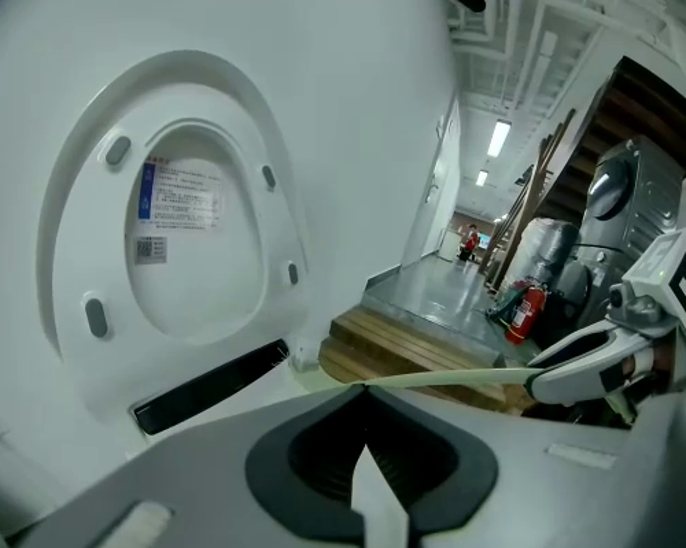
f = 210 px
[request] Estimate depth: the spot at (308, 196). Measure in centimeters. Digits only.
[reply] 61.9
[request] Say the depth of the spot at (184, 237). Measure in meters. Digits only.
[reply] 0.277
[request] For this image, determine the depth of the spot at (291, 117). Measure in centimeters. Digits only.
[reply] 44.9
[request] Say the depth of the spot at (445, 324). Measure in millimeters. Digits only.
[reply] 1167
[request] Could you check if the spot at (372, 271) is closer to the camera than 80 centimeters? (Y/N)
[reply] N.
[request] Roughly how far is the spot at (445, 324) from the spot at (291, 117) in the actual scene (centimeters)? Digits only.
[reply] 125.8
